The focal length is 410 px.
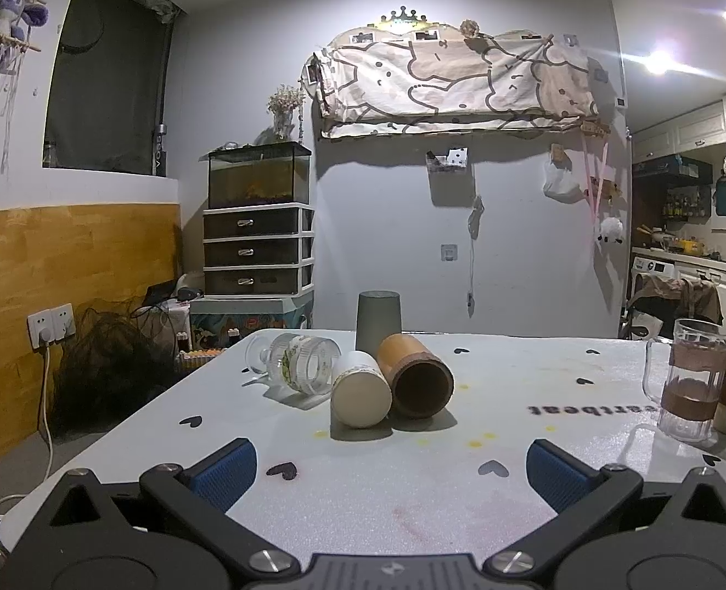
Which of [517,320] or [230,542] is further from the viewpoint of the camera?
[517,320]

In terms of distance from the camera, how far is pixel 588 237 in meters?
1.232

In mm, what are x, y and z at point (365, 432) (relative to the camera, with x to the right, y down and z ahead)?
(2, 141, 406)

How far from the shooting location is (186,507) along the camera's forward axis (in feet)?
0.236

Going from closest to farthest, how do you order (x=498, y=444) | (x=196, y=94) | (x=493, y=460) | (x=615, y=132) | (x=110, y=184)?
1. (x=493, y=460)
2. (x=498, y=444)
3. (x=110, y=184)
4. (x=615, y=132)
5. (x=196, y=94)

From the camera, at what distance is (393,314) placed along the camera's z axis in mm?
577

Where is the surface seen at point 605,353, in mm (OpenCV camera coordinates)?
(435, 95, 639)

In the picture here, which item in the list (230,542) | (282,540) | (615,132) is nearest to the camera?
(230,542)

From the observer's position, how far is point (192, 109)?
1.385 metres

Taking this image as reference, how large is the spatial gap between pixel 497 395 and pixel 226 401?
343mm

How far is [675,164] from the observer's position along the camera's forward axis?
2.243m

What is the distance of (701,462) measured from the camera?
28.0cm

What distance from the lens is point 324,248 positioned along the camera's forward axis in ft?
4.573

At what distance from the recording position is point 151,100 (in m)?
1.320

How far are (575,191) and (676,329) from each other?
3.328 feet

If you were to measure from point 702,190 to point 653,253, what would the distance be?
2.320 feet

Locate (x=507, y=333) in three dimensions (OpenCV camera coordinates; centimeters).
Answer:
(49.1, 12.5, 133.3)

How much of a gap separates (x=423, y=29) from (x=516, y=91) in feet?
1.273

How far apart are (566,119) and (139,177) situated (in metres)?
1.426

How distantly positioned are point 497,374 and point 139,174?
127.9cm

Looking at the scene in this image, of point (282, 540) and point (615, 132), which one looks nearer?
point (282, 540)

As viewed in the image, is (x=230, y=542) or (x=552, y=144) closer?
(x=230, y=542)

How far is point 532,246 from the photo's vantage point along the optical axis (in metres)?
1.277
